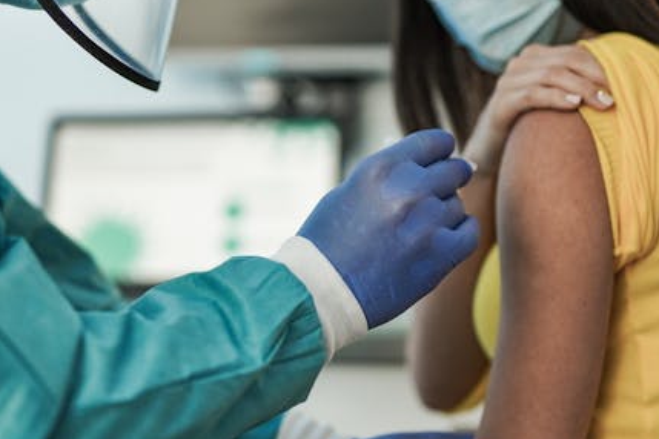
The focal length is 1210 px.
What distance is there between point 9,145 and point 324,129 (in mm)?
696

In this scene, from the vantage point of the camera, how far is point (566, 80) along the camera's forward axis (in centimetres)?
113

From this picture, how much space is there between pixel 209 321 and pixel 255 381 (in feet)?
0.18

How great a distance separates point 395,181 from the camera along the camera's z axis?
1015 mm

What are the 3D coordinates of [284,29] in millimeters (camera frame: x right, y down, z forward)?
(-92, -394, 2502)

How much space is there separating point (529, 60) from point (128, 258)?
1419 millimetres

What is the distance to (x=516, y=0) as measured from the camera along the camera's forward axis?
53.6 inches

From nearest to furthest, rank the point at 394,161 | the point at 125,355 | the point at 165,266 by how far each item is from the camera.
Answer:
the point at 125,355 < the point at 394,161 < the point at 165,266

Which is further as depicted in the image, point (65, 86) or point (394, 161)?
point (65, 86)

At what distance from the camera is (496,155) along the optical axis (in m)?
1.34

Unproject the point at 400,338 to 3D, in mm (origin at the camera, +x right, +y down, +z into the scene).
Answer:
(112, 189, 1940)

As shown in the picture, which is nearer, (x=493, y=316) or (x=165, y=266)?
(x=493, y=316)

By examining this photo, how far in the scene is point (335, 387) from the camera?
1978mm

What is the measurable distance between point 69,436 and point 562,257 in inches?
19.4

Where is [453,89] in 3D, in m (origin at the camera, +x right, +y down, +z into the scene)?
(0.18, -0.18, 1.71)

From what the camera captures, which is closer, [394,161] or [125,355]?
[125,355]

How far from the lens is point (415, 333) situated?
1602 mm

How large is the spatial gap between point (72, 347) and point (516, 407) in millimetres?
460

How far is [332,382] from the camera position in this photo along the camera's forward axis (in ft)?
6.49

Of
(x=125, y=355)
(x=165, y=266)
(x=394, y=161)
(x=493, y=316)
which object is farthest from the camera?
(x=165, y=266)

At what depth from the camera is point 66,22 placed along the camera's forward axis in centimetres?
106

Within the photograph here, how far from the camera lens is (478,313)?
1412 millimetres

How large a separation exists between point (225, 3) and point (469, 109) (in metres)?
0.97
